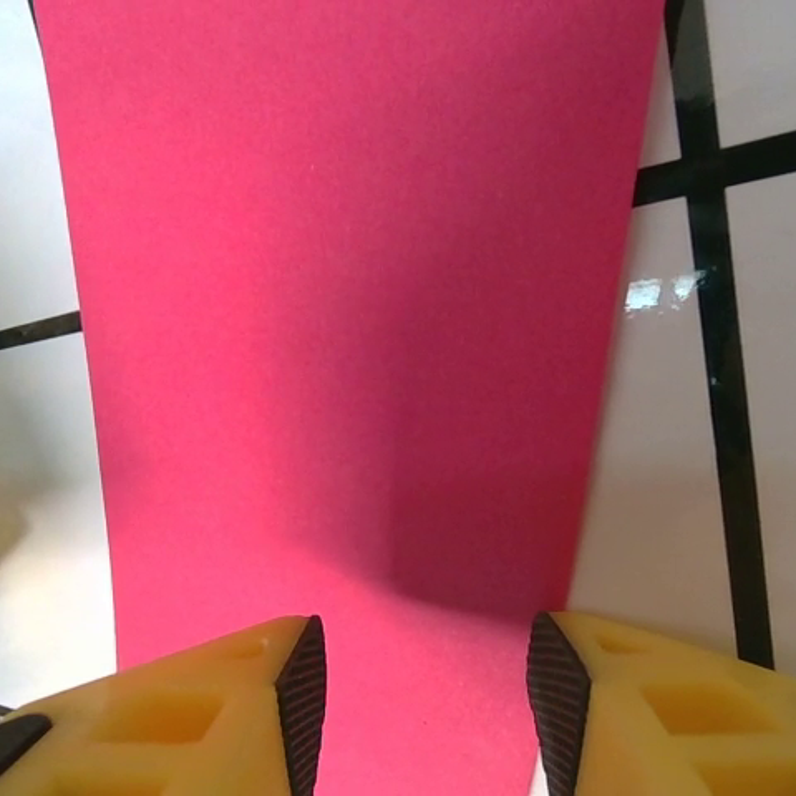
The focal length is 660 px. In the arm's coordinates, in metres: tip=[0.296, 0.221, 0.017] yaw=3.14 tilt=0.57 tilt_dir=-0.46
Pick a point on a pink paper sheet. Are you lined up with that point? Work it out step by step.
Pink paper sheet: pixel (349, 208)
Spot straight below the gripper: (456, 621)
Error right in the picture ~ -0.014 m
Error up in the picture ~ 0.061 m
Picture right, in the arm's axes = (cos(yaw), sin(yaw)) = (cos(3.14), sin(3.14)) = (-1.000, 0.002)
Picture up, in the arm's axes = (-sin(yaw), cos(yaw)) = (-0.002, -1.000)
Move = error right * picture right + error up * picture up = -0.014 * (-1.000, 0.002) + 0.061 * (-0.002, -1.000) = (0.014, -0.061) m
Target = tip + move = (0.296, 0.221) + (0.014, -0.061) = (0.310, 0.160) m
Distance to move = sqrt(0.014**2 + (-0.061)**2) = 0.063 m
Lined up (within 0.02 m)? 0.063 >= 0.02, so no
